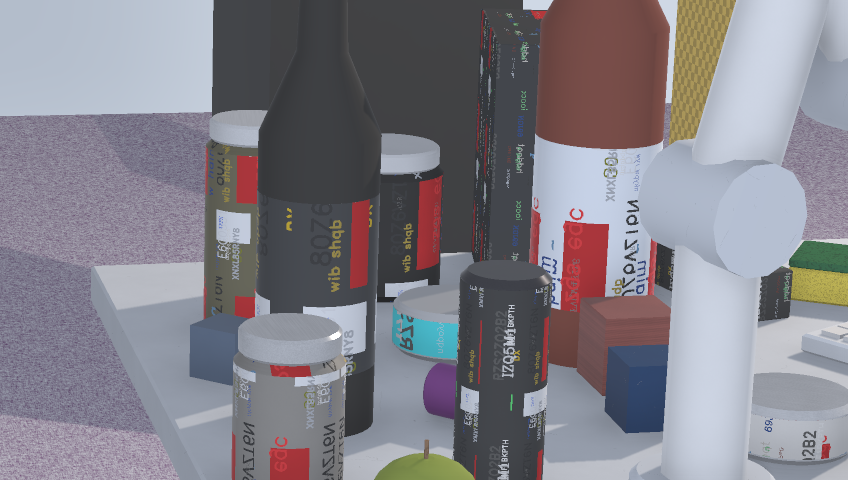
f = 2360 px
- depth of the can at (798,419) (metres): 1.44
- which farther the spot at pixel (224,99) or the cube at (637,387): spot at pixel (224,99)
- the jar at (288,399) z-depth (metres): 1.34
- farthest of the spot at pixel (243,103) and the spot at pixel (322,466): spot at pixel (243,103)
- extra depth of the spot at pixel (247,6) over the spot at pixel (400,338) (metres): 1.90
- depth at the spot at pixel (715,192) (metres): 1.25
